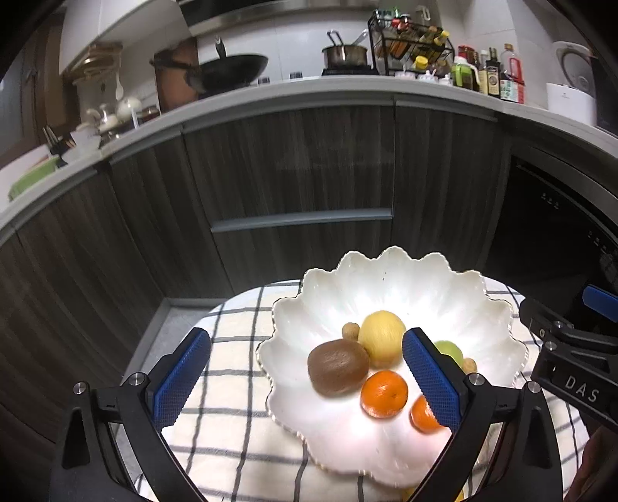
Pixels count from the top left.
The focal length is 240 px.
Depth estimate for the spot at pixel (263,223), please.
726 mm
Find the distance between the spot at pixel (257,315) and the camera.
343 mm
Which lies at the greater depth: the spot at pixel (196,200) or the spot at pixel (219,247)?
The spot at pixel (219,247)
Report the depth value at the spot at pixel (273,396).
184 mm
